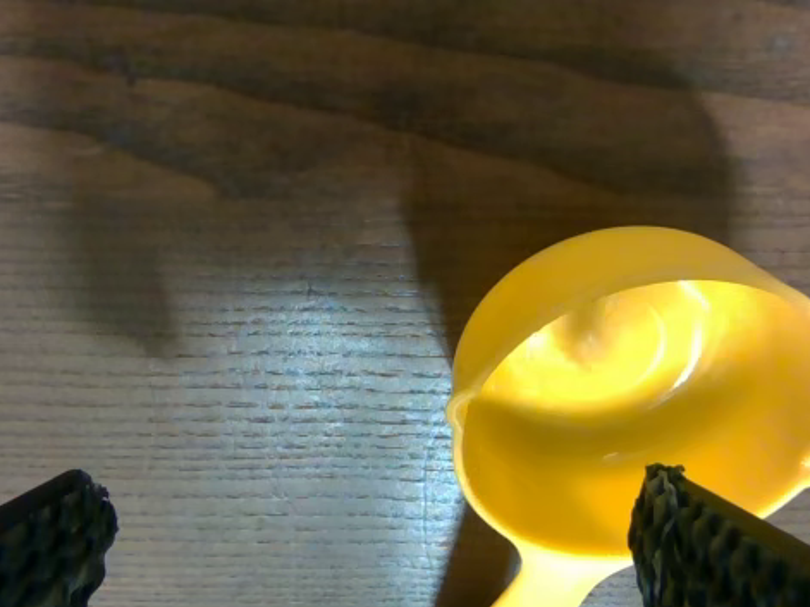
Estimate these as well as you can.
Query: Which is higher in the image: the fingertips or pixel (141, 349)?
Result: pixel (141, 349)
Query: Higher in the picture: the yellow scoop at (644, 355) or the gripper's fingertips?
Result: the yellow scoop at (644, 355)
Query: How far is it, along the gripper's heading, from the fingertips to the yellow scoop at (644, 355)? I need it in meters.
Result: roughly 0.030 m
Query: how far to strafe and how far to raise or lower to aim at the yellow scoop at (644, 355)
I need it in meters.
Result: right by 0.057 m and up by 0.013 m
